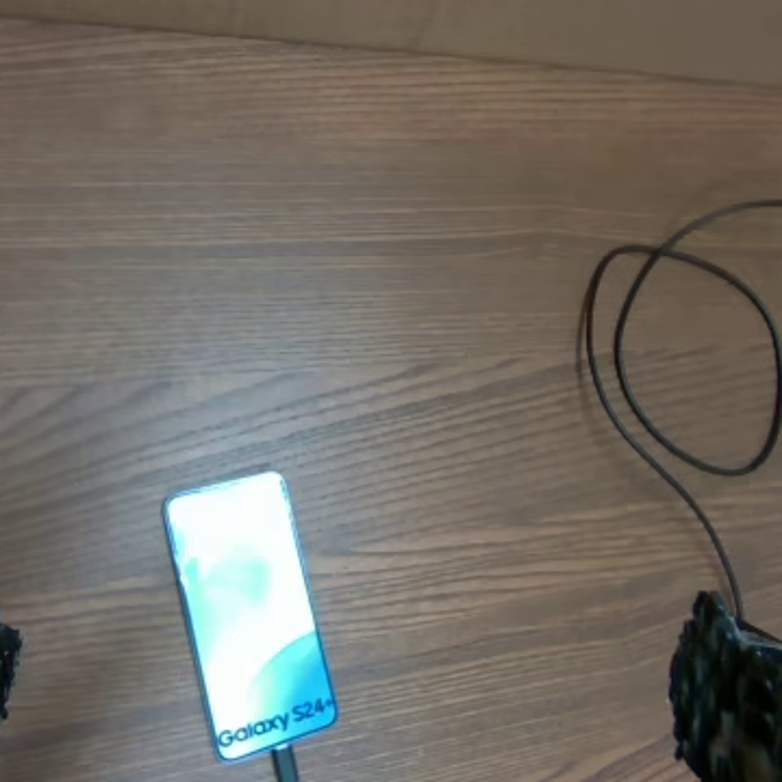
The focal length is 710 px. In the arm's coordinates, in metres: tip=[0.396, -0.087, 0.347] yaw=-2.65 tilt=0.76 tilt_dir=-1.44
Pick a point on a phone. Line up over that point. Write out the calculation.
Phone: at (231, 528)
Where the gripper would land: (158, 584)
Offset right in the picture ≈ 0.040 m
Offset up in the picture ≈ 0.033 m
Picture right, in the arm's axes = (cos(yaw), sin(yaw)) = (cos(-2.65), sin(-2.65)) = (-0.882, -0.472)
Picture up, in the arm's axes = (-sin(yaw), cos(yaw)) = (0.472, -0.882)
Move = offset right × picture right + offset up × picture up = 0.040 × (-0.882, -0.472) + 0.033 × (0.472, -0.882) = (-0.020, -0.048) m
Goal = tip + move = (0.396, -0.087) + (-0.020, -0.048) = (0.376, -0.135) m
Length of the move = √((-0.020)² + (-0.048)²) = 0.052 m
Lined up to begin with (within 0.02 m)? 0.052 ≥ 0.02, so no
